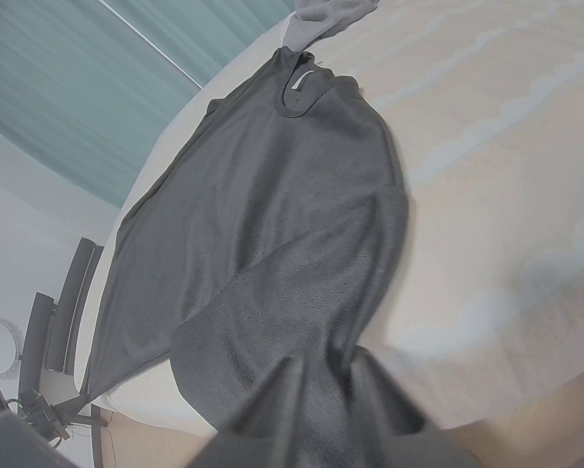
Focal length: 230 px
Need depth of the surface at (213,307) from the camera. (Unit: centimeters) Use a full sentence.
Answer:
From the lens, the surface at (213,307) is about 14.7 cm away.
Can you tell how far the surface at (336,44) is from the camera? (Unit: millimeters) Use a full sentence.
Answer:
The camera sees the surface at (336,44) at a depth of 259 mm.
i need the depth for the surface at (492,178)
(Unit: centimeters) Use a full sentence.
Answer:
The z-distance from the camera to the surface at (492,178) is 8.0 cm.
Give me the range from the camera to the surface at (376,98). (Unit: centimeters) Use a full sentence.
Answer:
The range from the camera to the surface at (376,98) is 15.8 cm.
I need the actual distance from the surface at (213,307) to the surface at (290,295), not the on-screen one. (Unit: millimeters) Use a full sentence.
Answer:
Taking depth into account, the surface at (213,307) and the surface at (290,295) are 68 mm apart.
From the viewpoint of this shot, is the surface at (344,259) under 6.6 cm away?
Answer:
No
